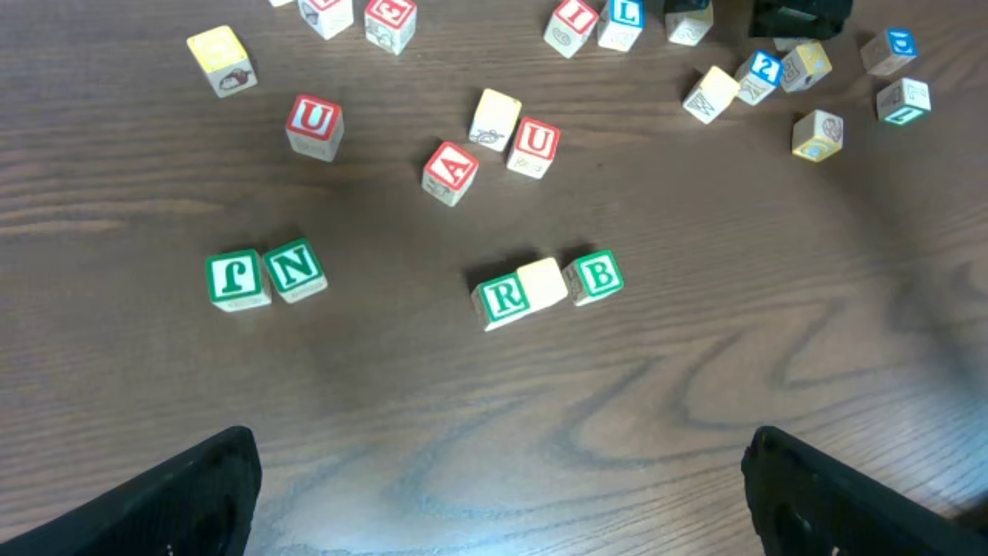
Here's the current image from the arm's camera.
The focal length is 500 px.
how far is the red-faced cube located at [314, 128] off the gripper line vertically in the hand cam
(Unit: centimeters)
Looking through the wrist camera, the vertical separation between the gripper's forward line and the red-faced cube located at [314, 128] is 1.4 cm up.
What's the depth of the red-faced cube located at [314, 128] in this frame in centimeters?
By my estimate, the red-faced cube located at [314, 128] is 34.1 cm from the camera.
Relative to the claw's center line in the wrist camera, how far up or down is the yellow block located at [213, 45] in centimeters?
The vertical component of the yellow block located at [213, 45]'s offset from the gripper axis, in the wrist image, is 6.6 cm up.
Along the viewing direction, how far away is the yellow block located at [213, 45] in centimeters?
Relative to the camera, the yellow block located at [213, 45] sits at a depth of 34.1 cm.
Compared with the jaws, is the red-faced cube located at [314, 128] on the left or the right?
With respect to the fingers, the red-faced cube located at [314, 128] is located on the left.
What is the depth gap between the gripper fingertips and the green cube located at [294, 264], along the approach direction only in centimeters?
To be level with the green cube located at [294, 264], the gripper must still advance 21.6 cm.
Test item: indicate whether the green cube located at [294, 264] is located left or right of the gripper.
In the photo, the green cube located at [294, 264] is found to the left of the gripper.
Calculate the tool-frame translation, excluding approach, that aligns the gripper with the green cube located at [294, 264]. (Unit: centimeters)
The alignment correction needed for the green cube located at [294, 264] in the gripper's own frame is 12.8 cm left and 5.9 cm down.
